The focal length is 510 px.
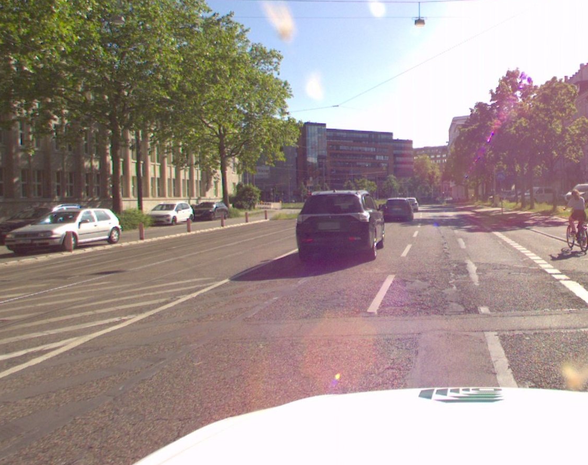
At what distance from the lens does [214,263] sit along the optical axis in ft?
45.5

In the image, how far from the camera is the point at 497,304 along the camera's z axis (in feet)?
22.5

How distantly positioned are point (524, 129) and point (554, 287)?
26.4 meters

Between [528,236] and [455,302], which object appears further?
[528,236]

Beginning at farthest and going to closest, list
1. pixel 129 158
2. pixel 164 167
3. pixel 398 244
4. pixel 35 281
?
pixel 164 167
pixel 129 158
pixel 398 244
pixel 35 281

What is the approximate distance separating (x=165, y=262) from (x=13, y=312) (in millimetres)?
5844

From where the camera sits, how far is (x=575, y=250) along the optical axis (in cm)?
1224

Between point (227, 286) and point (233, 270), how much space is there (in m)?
2.31

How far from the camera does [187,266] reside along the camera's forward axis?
13.6 m

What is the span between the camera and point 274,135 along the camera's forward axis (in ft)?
183

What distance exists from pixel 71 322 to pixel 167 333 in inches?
71.8

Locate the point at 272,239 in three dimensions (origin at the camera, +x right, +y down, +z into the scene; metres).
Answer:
(-0.56, 0.25, 20.39)

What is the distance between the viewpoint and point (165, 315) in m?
8.00

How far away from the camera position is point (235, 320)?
7327 millimetres

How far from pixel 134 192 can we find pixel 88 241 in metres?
35.2

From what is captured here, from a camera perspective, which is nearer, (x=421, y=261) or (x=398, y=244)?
(x=421, y=261)

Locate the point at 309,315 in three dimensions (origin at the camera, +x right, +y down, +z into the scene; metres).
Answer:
(0.28, 1.10, 7.24)

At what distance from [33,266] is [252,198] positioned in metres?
53.6

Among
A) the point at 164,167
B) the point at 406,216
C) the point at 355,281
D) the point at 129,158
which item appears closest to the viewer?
the point at 355,281

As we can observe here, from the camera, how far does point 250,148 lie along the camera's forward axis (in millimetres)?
57566

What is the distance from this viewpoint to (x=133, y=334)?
6.89m

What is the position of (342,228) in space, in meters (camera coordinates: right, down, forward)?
(1.08, -0.08, 11.08)

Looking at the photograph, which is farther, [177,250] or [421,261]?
[177,250]
